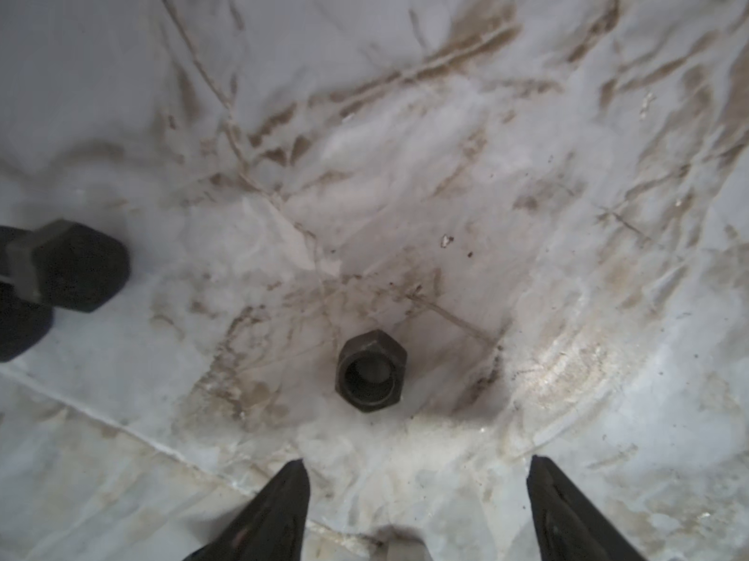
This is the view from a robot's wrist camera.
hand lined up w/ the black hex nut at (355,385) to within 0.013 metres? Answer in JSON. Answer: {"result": false}
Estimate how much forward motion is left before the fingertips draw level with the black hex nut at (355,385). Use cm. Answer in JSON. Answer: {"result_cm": 1.9}
